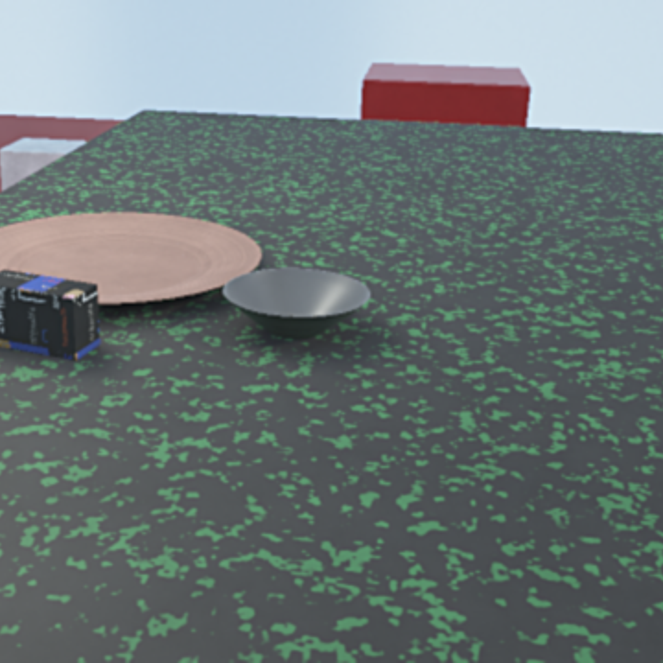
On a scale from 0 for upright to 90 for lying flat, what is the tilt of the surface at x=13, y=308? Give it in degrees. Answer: 0
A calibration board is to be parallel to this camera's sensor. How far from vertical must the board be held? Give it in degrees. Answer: 21
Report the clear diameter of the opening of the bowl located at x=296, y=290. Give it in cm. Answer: 10
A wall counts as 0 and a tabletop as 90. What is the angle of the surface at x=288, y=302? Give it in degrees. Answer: 51
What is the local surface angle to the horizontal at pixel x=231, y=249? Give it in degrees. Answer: 12
